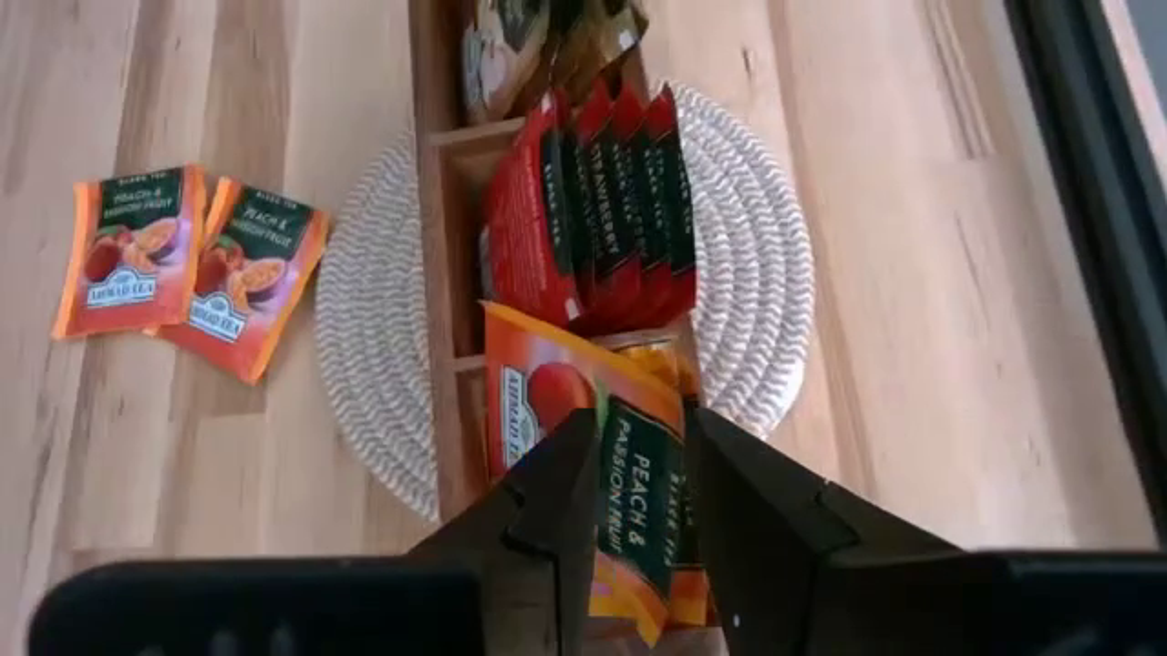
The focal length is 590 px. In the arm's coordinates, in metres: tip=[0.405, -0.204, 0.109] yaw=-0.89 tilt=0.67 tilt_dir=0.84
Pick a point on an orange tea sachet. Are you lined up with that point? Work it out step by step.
Orange tea sachet: pixel (568, 390)
Spot straight below the gripper: (655, 449)
Error right in the image: about -0.022 m
Error up in the image: about 0.014 m
Image right, in the arm's axes = (cos(yaw), sin(yaw)) = (cos(-0.89), sin(-0.89)) = (0.629, -0.777)
Image up, in the arm's axes = (-sin(yaw), cos(yaw)) = (0.777, 0.629)
Move = error right * image right + error up * image up = -0.022 * (0.629, -0.777) + 0.014 * (0.777, 0.629) = (-0.003, 0.026) m
New position = tip + move = (0.405, -0.204) + (-0.003, 0.026) = (0.402, -0.178) m
Distance to move = sqrt((-0.003)^2 + 0.026^2) = 0.026 m
Lined up (within 0.02 m)? 0.026 >= 0.02, so no
